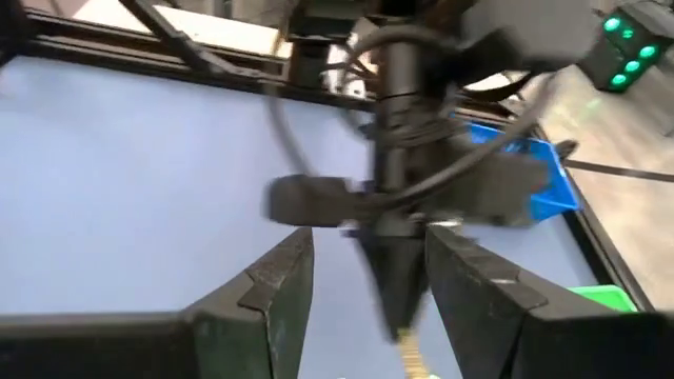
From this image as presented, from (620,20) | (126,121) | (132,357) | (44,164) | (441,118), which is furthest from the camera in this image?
(620,20)

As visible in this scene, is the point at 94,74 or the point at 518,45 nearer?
the point at 518,45

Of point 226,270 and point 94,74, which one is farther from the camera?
point 94,74

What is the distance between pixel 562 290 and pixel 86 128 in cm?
47.6

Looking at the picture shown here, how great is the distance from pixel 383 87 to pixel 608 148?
2.538 m

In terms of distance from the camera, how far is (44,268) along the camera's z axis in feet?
0.929

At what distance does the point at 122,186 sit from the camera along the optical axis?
35.0 centimetres

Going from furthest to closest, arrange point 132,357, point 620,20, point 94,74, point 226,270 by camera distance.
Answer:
1. point 620,20
2. point 94,74
3. point 226,270
4. point 132,357

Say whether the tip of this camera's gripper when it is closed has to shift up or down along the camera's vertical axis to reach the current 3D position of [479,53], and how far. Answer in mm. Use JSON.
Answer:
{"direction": "up", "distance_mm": 85}

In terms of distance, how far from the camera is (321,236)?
1.185 ft

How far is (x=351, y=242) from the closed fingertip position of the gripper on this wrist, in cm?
25.8

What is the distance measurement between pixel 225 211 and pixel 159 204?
0.065 m

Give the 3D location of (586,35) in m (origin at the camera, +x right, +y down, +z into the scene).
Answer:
(0.115, -0.071, 0.156)

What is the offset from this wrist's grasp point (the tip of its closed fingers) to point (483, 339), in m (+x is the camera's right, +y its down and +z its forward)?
(0.021, 0.013, -0.037)

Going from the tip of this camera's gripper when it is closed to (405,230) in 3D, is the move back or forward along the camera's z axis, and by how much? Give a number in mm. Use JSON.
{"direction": "forward", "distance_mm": 90}

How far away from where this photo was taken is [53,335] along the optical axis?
0.035 metres

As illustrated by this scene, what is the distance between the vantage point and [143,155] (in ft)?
1.261

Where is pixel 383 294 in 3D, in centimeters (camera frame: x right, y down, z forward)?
(3.1, 6.7, 21.9)

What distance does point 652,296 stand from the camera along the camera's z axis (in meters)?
1.435

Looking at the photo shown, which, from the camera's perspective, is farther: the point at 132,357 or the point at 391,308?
the point at 391,308

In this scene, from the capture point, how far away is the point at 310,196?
0.175 m

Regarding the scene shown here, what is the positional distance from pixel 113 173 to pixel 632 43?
3.458 metres

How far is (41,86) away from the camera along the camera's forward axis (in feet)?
1.412

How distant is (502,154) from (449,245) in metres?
0.103

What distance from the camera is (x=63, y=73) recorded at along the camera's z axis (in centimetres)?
45.4

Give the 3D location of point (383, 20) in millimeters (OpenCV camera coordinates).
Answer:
(33, -114, 232)

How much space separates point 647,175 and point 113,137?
2.662 metres
